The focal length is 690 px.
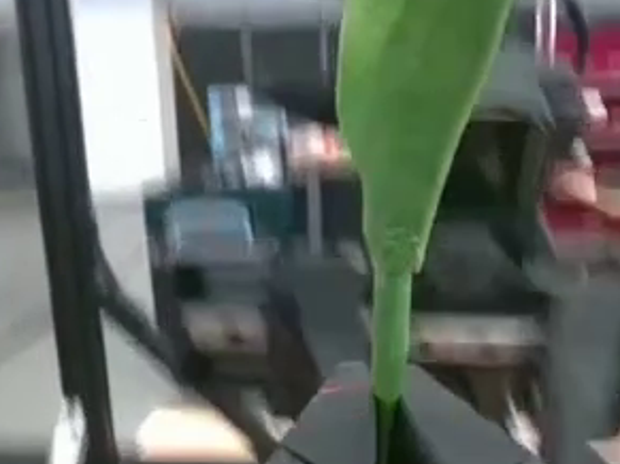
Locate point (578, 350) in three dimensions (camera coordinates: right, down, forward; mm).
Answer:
(73, 32, 183)

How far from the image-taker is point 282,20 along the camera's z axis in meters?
4.322

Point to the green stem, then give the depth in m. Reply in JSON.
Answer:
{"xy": [388, 337], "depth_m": 0.093}

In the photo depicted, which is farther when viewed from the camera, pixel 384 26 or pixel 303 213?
pixel 303 213

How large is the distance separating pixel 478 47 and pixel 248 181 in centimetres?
267.5

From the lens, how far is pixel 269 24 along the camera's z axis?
432.1cm

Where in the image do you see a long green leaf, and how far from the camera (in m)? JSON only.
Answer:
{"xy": [437, 11], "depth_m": 0.079}

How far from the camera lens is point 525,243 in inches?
8.54

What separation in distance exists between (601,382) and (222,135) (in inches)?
105.74

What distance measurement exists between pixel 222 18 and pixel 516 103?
436.6cm

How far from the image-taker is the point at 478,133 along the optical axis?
0.686 feet

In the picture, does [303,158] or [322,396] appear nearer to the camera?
[322,396]

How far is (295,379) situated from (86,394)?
1.659ft

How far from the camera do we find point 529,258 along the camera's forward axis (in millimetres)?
215

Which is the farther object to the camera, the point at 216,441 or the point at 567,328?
the point at 216,441

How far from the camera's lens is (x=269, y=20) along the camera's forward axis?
4322 millimetres

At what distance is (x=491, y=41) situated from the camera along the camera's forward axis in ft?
0.263

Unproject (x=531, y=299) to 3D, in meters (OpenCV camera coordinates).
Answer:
(0.068, 0.021, 0.210)

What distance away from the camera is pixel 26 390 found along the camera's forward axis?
2.973 meters
